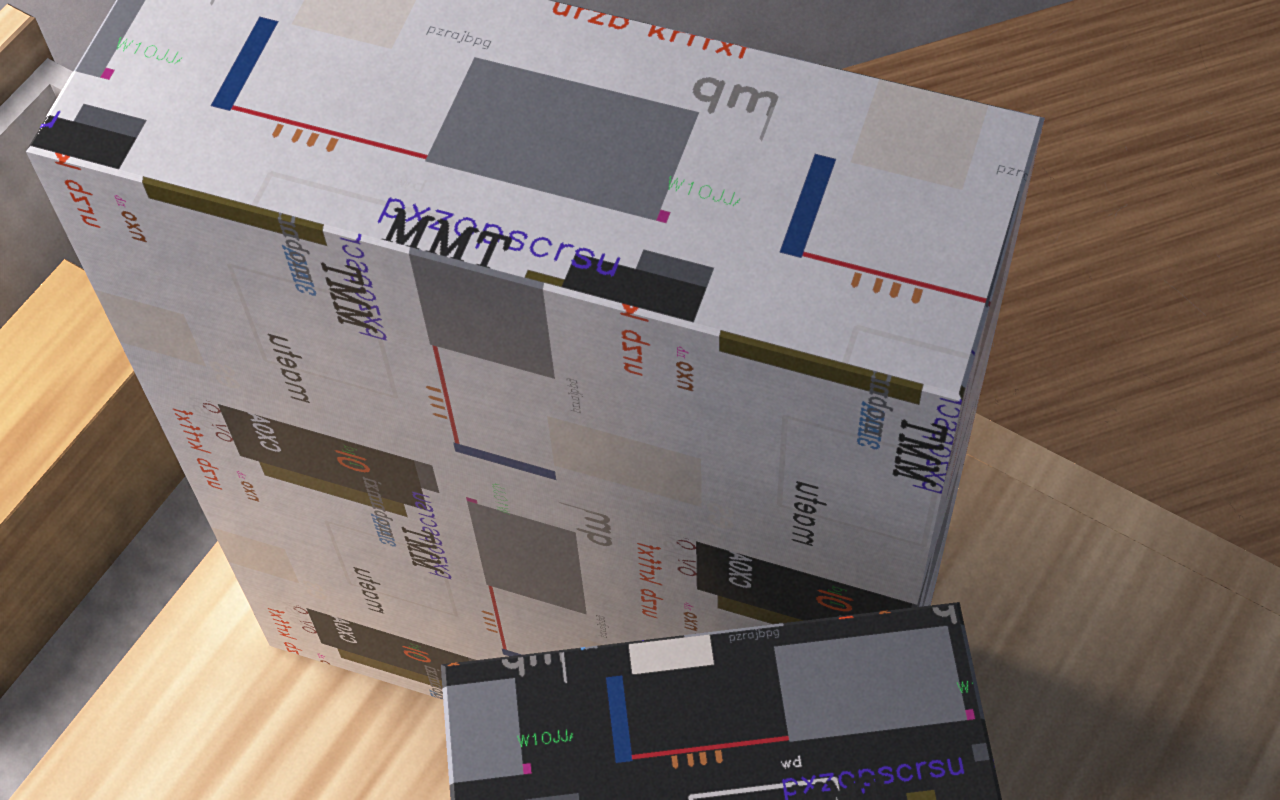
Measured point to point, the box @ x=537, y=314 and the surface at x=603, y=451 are 4.4 centimetres apart.
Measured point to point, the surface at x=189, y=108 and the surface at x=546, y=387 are 7.8 centimetres apart.
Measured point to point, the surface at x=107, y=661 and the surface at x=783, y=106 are 39.8 centimetres apart.
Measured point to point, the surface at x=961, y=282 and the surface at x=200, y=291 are 13.9 centimetres apart.
